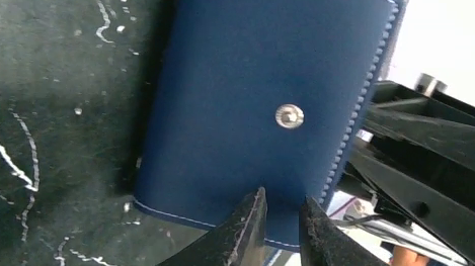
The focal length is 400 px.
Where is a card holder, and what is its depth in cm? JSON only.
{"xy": [278, 50], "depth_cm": 13.6}
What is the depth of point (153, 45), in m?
0.142
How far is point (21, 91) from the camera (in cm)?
10.3
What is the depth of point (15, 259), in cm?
12.0
